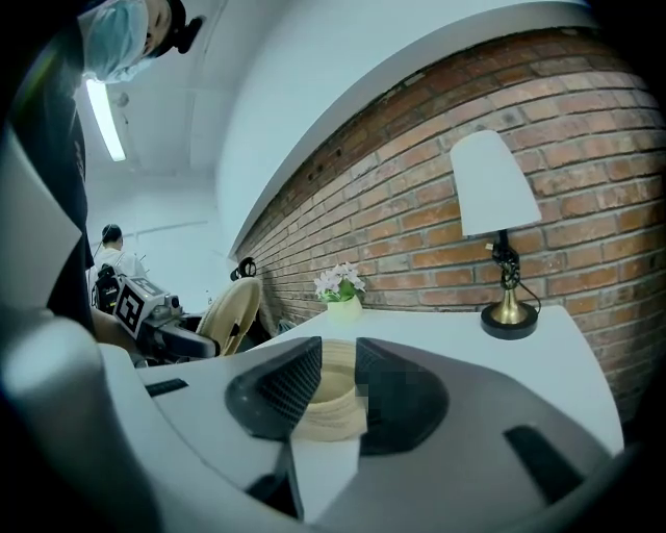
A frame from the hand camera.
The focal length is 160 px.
1. How far does the camera sit from the spot at pixel (430, 213)?
~386 millimeters
2. farther from camera: the box located at (335, 403) or the spot at pixel (291, 271)?
The spot at pixel (291, 271)
3. Is it the case that the spot at pixel (280, 311) lies farther from the camera than the spot at pixel (295, 198)?
Yes
4. Where along the depth axis is the spot at pixel (203, 196), counting from the camera?
~2256 millimeters
